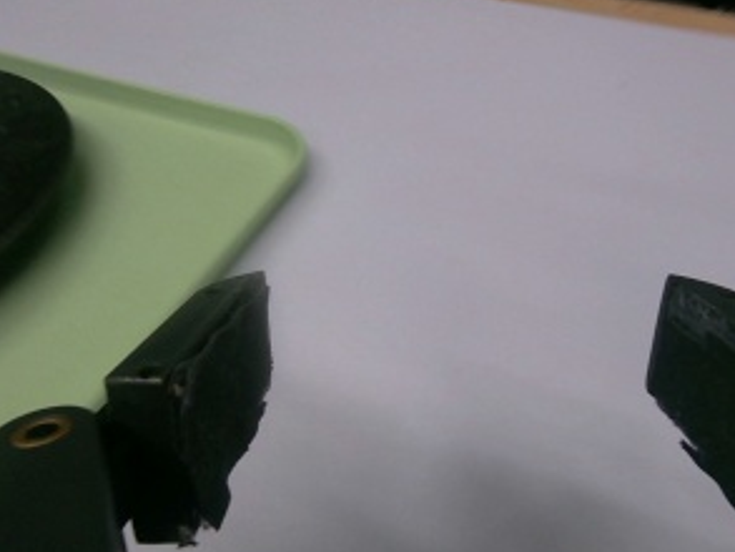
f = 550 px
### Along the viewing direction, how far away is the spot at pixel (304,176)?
approx. 27.4 centimetres

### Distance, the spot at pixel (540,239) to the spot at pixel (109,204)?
approx. 19.7 centimetres

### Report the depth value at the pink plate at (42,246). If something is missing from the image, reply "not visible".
not visible

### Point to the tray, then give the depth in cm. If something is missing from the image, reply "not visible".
(176,196), 26.0 centimetres

